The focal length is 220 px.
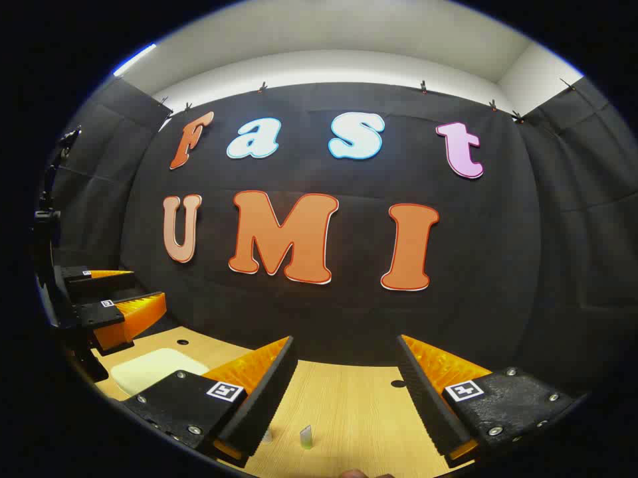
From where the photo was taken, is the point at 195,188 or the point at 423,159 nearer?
the point at 423,159

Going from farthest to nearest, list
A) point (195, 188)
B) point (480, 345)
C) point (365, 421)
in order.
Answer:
point (195, 188), point (480, 345), point (365, 421)

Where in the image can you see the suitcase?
(149,368)

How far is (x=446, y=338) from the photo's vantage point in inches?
21.52

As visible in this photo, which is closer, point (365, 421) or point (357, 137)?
point (365, 421)

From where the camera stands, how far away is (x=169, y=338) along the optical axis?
25.37 inches

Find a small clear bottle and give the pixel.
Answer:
[305,437]

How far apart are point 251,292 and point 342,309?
0.957 ft

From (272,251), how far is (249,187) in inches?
9.64

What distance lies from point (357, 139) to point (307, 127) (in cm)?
17.1

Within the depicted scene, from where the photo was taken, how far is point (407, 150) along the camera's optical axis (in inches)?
22.69

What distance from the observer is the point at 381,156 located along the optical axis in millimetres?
590

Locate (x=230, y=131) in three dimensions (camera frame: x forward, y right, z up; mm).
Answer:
(696, -345, 470)

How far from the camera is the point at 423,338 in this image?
1.843 ft

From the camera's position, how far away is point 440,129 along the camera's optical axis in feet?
1.824

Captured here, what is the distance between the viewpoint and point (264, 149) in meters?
0.660

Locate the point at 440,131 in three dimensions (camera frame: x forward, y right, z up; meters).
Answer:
(0.556, 0.380, 0.416)

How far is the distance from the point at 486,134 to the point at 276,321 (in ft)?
3.420

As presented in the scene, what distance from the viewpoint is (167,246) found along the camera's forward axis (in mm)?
728
